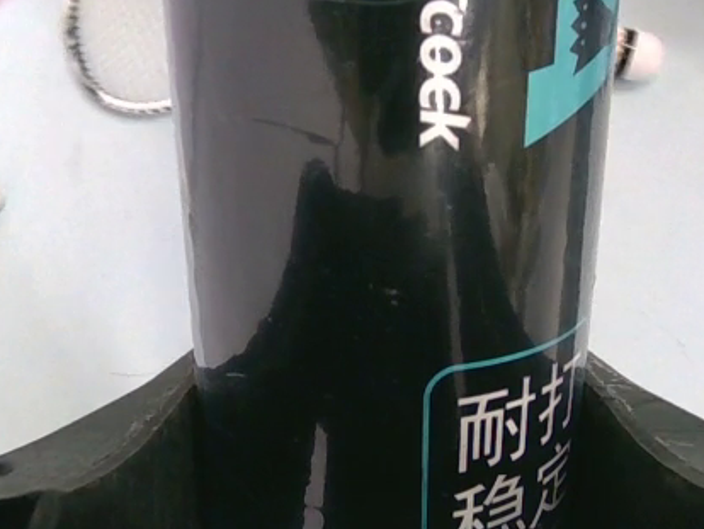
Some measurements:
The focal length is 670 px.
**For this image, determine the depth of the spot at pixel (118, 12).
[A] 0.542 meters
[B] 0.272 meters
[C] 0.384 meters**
[A]

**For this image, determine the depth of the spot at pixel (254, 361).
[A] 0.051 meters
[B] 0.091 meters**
[B]

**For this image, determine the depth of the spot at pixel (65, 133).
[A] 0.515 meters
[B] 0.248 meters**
[A]

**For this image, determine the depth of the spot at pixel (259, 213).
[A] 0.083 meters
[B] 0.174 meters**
[A]

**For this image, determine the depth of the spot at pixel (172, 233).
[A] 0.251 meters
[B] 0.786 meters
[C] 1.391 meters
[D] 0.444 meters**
[D]

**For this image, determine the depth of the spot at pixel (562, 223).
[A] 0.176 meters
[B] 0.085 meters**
[B]

